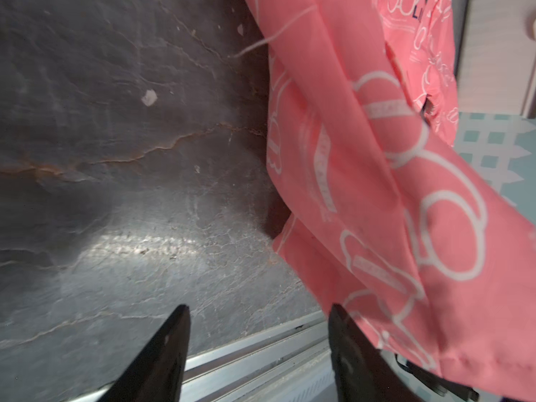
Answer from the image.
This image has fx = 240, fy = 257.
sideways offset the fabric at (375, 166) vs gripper 5 cm right
